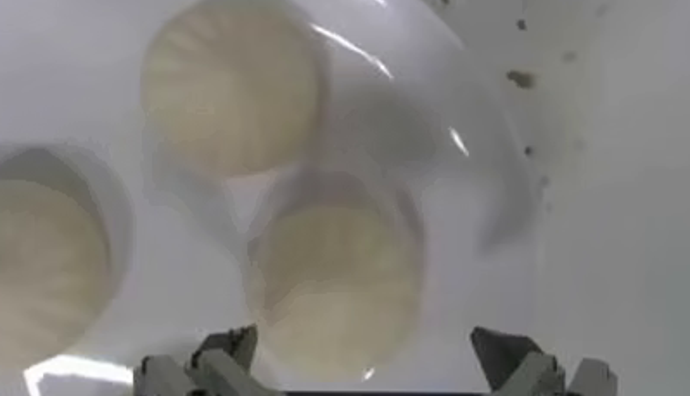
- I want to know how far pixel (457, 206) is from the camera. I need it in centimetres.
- 28.9 cm
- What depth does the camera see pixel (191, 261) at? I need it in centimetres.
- 27.0 cm
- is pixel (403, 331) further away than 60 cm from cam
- no
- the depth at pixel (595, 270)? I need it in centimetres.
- 30.3 cm
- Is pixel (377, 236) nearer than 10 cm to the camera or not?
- no
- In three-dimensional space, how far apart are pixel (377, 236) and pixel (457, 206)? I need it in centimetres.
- 4.4 cm
